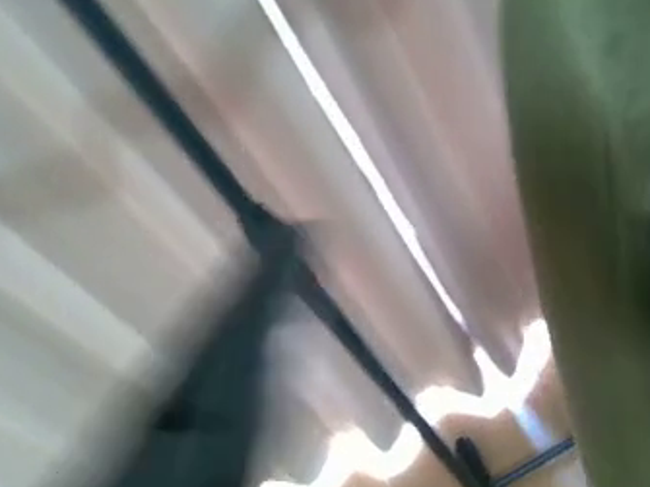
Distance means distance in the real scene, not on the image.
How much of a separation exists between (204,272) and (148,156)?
18.5 centimetres

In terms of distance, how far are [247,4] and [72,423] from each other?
0.66m

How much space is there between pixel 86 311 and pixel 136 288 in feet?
0.23

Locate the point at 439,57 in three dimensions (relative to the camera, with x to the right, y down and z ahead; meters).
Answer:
(0.142, -0.229, 0.762)

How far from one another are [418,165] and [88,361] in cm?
52.8

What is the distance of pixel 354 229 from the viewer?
35.05 inches

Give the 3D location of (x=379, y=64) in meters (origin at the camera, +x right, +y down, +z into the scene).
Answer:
(0.067, -0.213, 0.750)

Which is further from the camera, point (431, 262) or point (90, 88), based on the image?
point (431, 262)

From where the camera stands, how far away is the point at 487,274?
100.6 centimetres

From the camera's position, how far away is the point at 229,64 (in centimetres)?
71.6

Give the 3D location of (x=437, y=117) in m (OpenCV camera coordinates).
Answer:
(0.149, -0.166, 0.812)

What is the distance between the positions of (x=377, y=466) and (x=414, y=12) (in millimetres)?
840

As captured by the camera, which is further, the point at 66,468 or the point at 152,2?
the point at 66,468

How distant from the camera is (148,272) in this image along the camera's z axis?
33.37 inches

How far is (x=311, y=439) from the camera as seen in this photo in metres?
1.13

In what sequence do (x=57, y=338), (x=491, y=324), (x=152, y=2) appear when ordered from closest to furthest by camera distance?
(x=152, y=2), (x=57, y=338), (x=491, y=324)

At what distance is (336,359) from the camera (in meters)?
1.02

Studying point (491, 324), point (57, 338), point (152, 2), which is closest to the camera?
point (152, 2)

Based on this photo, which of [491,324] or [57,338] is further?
[491,324]

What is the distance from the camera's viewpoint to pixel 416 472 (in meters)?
1.15

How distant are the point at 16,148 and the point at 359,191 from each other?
395mm

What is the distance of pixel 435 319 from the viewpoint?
1.04 meters

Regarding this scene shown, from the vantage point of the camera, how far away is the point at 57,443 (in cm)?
99.5
